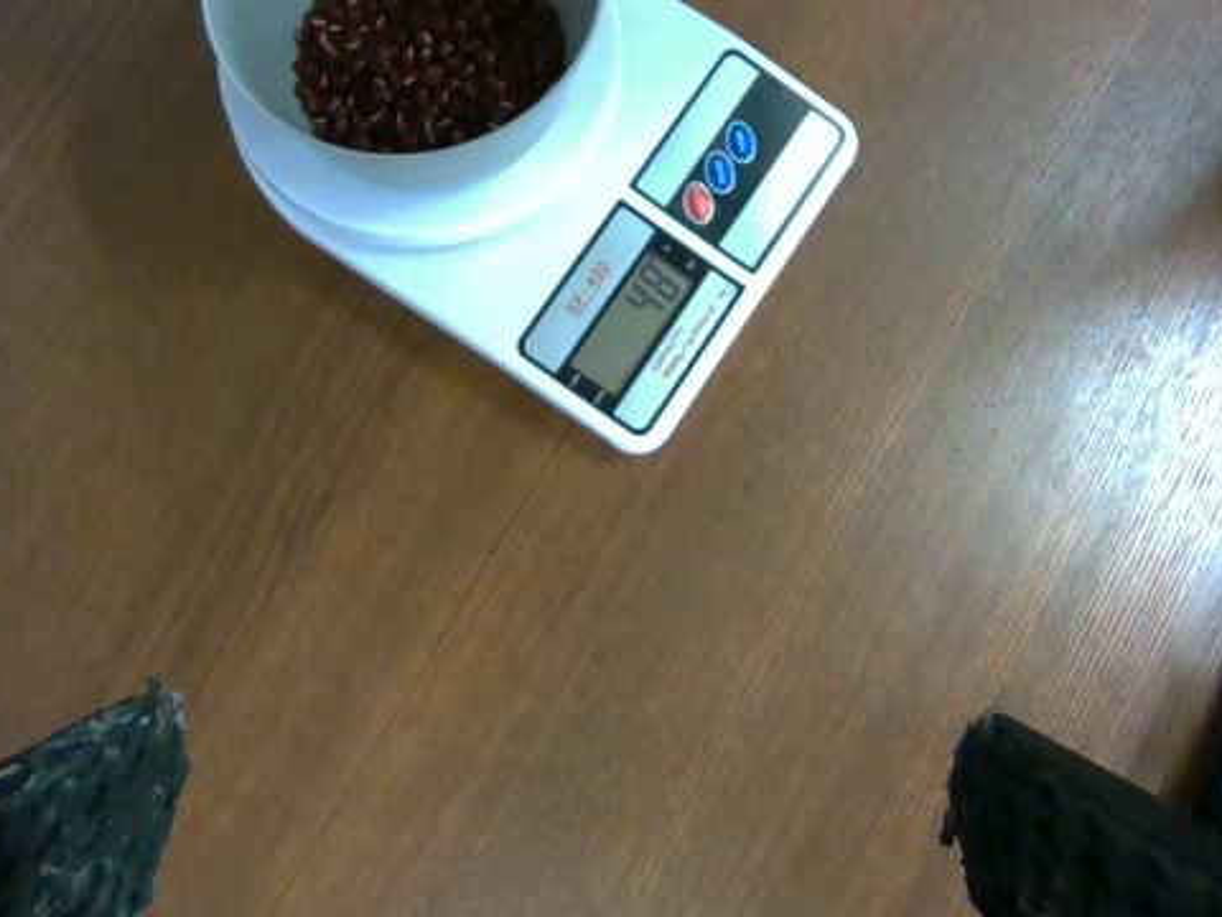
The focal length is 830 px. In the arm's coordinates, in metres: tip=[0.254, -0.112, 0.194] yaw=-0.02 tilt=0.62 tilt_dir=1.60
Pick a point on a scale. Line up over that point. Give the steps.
Scale: at (688, 250)
Going straight down, the gripper lands at: (597, 647)
Offset right in the picture ≈ 0.032 m
Offset up in the picture ≈ 0.141 m
Picture right, in the arm's axes = (cos(yaw), sin(yaw)) = (cos(-0.02), sin(-0.02)) = (1.000, -0.020)
Picture up, in the arm's axes = (-sin(yaw), cos(yaw)) = (0.020, 1.000)
Move = offset right × picture right + offset up × picture up = 0.032 × (1.000, -0.020) + 0.141 × (0.020, 1.000) = (0.035, 0.140) m
Goal = tip + move = (0.254, -0.112) + (0.035, 0.140) = (0.289, 0.028) m
Length of the move = √(0.035² + 0.140²) = 0.144 m
Lined up already (within 0.02 m)? 0.144 ≥ 0.02, so no
